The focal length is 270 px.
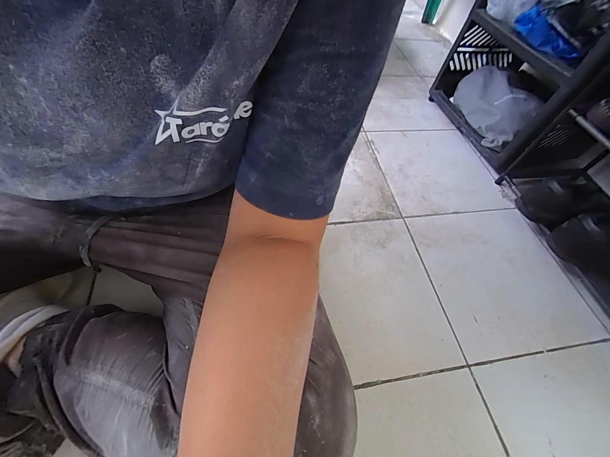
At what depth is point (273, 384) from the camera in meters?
0.16

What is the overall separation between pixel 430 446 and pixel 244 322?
1.254ft

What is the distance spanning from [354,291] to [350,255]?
0.08m

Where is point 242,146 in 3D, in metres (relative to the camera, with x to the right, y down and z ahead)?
(-0.051, -0.068, 0.223)

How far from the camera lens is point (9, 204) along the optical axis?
1.004ft

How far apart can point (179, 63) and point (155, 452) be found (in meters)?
0.27

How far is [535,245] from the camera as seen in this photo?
60.0cm

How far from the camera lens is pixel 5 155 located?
0.17m

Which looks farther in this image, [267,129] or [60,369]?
[60,369]

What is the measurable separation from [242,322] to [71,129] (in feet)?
0.55

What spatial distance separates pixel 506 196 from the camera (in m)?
0.69

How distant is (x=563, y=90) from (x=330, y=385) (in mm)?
720

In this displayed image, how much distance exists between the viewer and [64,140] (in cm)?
17.8

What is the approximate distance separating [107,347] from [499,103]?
96.6 centimetres

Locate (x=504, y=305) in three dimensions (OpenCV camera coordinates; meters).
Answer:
(0.372, 0.144, 0.507)

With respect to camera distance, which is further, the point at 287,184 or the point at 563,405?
the point at 563,405

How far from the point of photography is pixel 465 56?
870 mm

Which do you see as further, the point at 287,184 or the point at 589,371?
the point at 589,371

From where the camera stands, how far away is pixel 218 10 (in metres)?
0.15

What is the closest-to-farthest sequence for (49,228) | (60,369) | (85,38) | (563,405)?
(85,38) → (60,369) → (49,228) → (563,405)

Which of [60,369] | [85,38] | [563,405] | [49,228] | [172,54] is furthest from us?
[563,405]

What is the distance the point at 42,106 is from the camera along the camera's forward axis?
0.553 ft

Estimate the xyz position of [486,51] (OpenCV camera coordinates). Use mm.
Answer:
(563, -549, 843)
